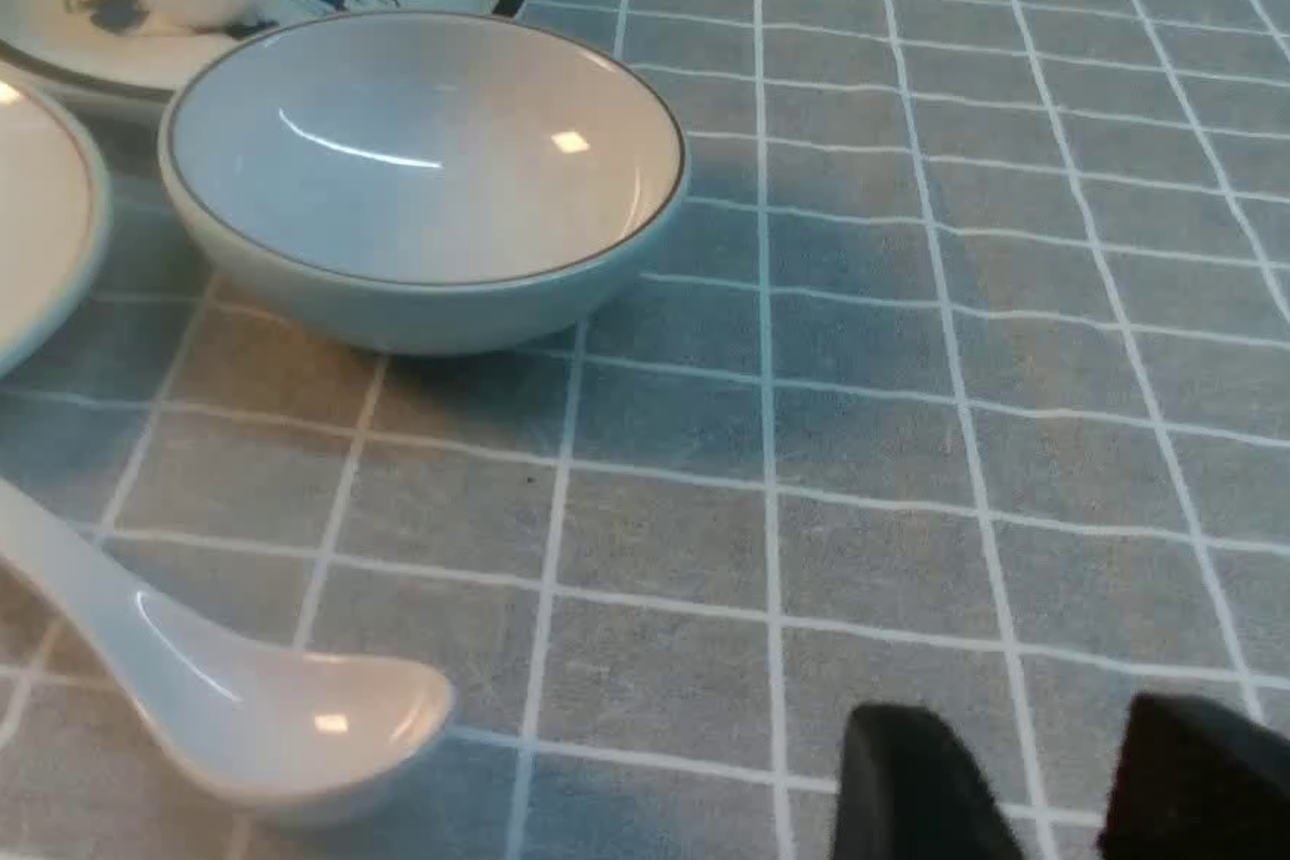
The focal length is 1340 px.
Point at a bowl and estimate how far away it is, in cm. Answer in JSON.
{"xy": [427, 163], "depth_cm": 37.3}
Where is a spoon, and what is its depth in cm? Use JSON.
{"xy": [288, 727], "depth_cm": 25.2}
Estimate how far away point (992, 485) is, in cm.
32.0
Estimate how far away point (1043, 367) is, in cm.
35.3
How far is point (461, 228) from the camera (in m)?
0.37
